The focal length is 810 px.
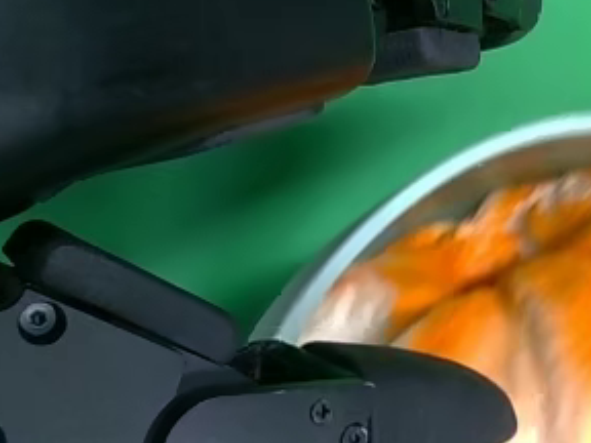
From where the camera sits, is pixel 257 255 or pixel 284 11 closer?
pixel 284 11

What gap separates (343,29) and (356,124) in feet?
0.475

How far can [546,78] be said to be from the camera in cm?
27.2

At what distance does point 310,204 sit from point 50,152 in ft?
0.529

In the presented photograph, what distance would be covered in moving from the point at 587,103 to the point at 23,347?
232 mm

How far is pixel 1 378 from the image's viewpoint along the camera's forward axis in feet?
0.319

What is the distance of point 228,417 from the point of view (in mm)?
110

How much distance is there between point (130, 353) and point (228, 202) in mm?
125

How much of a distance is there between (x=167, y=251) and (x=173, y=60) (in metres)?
0.141

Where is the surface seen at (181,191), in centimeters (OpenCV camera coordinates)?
(-3.0, -0.8, 22.5)

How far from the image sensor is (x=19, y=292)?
3.94 inches

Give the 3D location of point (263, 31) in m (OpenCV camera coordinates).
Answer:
(-0.003, -0.021, 0.093)

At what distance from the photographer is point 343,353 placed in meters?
0.128

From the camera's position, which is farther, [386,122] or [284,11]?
[386,122]

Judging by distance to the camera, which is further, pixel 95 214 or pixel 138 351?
pixel 95 214

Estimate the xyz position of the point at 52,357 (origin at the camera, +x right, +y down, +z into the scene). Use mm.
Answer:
(-29, 17, 100)

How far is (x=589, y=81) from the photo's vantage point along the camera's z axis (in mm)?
279

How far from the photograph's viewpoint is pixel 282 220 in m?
0.234

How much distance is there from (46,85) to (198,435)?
0.052 meters

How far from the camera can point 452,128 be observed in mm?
257

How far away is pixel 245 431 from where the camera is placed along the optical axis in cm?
11.2
